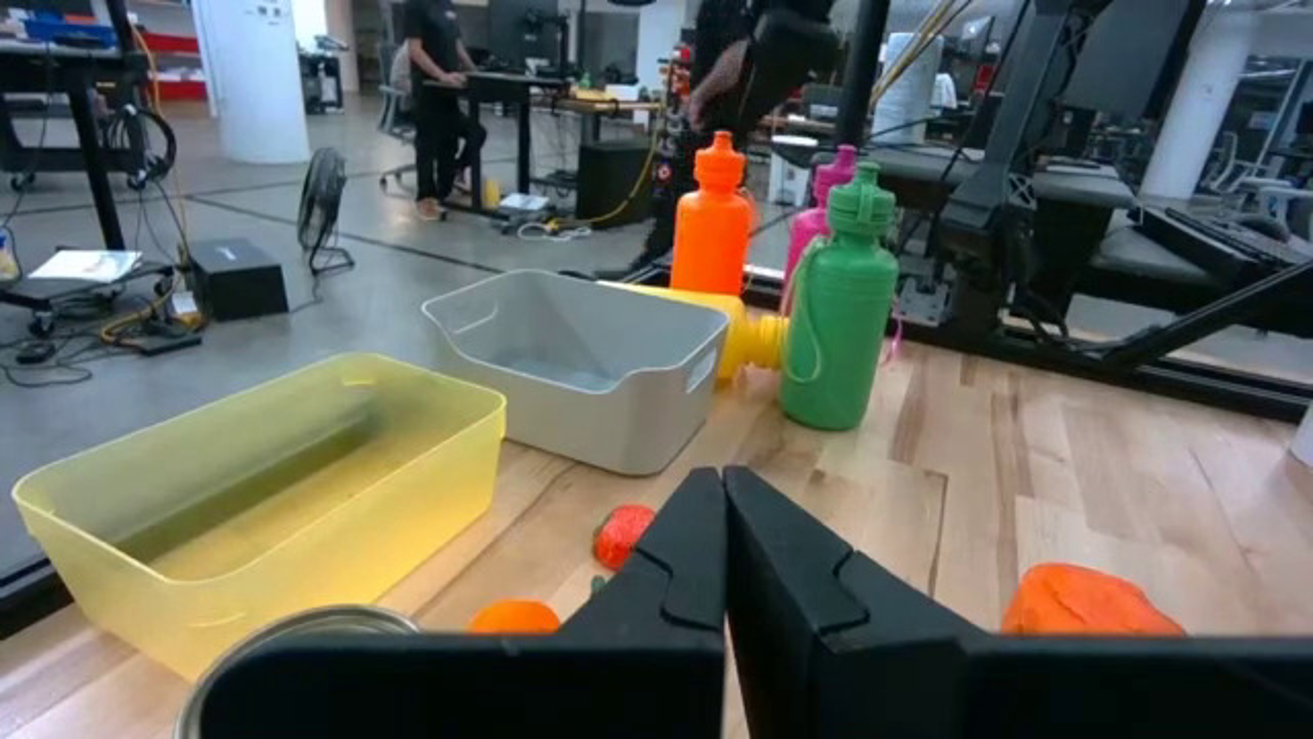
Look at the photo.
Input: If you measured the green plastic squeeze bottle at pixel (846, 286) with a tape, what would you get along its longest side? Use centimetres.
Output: Approximately 19.5 cm.
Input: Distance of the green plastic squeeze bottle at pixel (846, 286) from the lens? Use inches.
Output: Approximately 18.4 in.
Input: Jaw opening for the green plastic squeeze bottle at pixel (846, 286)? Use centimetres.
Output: That'd be about 6.9 cm.
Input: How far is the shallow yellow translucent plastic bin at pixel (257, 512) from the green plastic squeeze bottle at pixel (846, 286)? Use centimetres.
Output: ~39.2 cm
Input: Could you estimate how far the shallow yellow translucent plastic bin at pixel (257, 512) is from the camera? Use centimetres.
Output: The depth is 36.2 cm.
